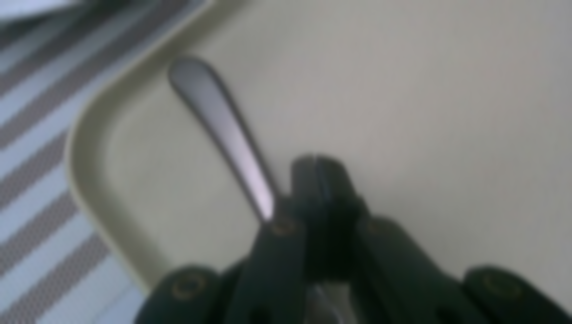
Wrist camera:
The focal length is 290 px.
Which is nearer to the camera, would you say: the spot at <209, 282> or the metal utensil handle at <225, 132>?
The nearer one is the spot at <209, 282>.

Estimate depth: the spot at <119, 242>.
Looks like 10.3 centimeters.

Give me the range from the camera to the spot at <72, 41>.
Around 13.8 centimeters.

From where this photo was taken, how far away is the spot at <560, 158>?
Looks like 11.5 centimeters.

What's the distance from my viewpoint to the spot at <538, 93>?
Depth: 12.1 centimeters.

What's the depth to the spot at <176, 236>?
Its depth is about 11.4 centimeters.

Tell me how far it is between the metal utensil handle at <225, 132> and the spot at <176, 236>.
Around 4.5 centimeters, point to point.

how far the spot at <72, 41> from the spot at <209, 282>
Estimated: 14.3 centimeters.

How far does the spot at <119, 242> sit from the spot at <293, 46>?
approx 10.4 centimeters

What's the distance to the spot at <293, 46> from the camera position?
I'd estimate 12.9 centimeters.

